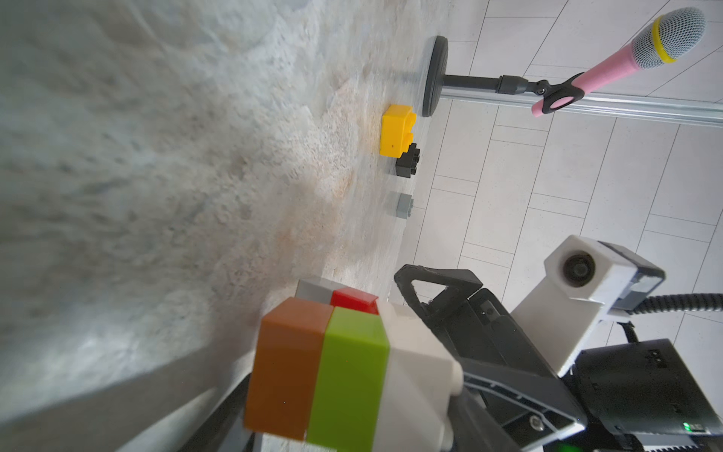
Q: How far away is the lime green brick near 355,350 from the hand's fingertips?
(a) 2 cm
(b) 4 cm
A: b
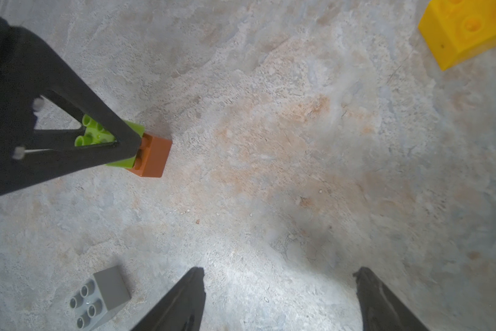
Q: How far away is the yellow square plastic brick near 470,19 from the hand's fingertips?
(a) 8 cm
(b) 15 cm
A: b
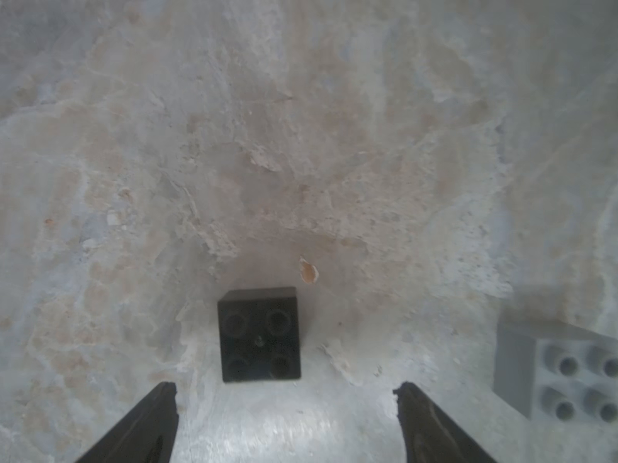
Q: How far away is the black lego brick near 258,314 from the hand's fingertips?
(a) 3 cm
(b) 6 cm
A: a
